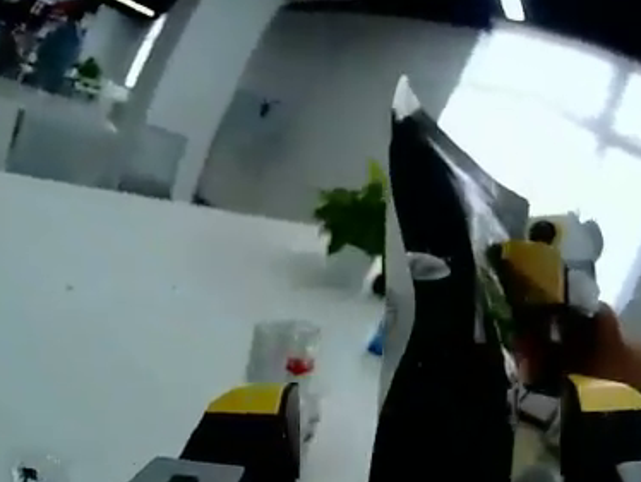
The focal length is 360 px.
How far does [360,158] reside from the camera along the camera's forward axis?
2671 mm

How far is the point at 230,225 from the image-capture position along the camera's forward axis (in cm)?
124.9

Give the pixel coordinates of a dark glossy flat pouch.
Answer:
[434, 373]

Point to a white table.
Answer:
(40, 304)

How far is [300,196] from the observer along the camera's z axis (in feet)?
9.68

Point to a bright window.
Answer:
[605, 175]

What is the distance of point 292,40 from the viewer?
313.7 cm

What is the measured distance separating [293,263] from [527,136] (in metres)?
1.83

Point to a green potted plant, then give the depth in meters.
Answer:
(353,218), 1.081 meters

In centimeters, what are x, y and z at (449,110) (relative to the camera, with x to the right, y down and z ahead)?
(87.9, -92.5, 232.7)

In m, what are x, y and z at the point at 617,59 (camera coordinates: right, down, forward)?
(1.939, -1.279, 1.625)

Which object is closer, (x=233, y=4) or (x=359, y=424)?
(x=359, y=424)

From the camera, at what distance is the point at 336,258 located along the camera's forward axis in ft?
3.65

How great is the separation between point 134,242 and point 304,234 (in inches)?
33.94

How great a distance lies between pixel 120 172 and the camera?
1685mm

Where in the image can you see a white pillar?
(203, 64)

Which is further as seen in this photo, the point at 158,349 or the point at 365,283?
the point at 365,283

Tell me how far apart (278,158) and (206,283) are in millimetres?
2439

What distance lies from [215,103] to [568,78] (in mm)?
2657

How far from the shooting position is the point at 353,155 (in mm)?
2700

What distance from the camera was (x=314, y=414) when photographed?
371 millimetres
